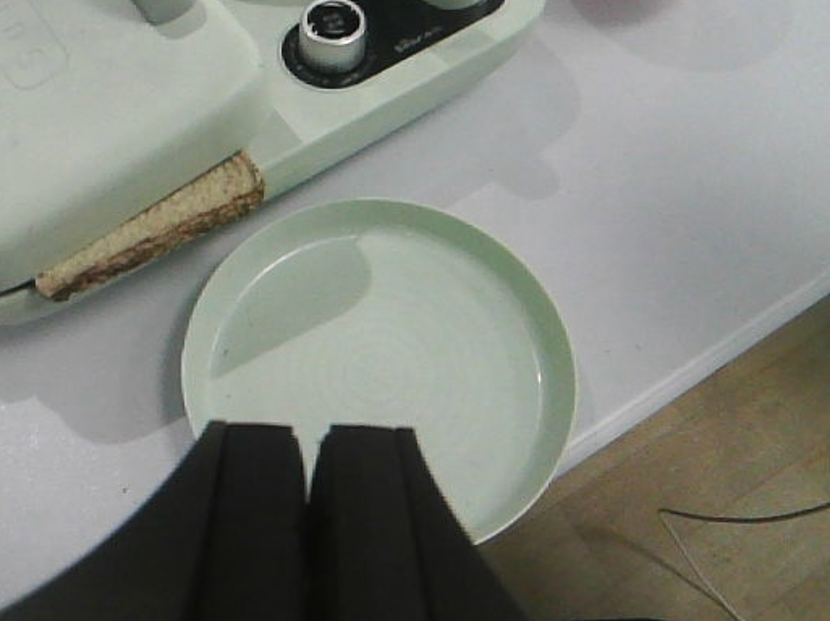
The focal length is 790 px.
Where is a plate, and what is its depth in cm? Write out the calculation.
Pixel: (371, 309)
Edges: (208, 280), (572, 420)
Apparent size = √((572 − 208)² + (420 − 280)²) = 390 px
Physical size ≈ 18.3 cm
Distance = focal length × physical size ÷ apparent size = 790 × 18.3 ÷ 390 = 37.1 cm
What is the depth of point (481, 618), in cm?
7.6
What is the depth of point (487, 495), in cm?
36.0
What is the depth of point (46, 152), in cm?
32.1
